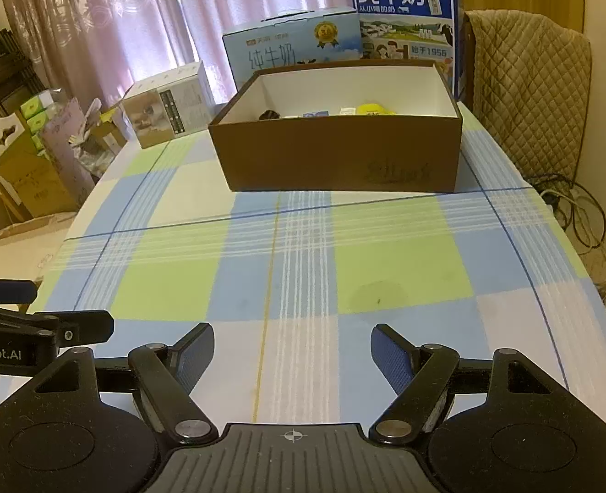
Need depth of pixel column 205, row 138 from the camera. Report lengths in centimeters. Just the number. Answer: 72.8
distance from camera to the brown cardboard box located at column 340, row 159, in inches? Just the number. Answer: 18.9
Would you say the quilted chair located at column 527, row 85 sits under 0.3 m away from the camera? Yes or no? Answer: No
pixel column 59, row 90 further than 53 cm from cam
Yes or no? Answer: Yes
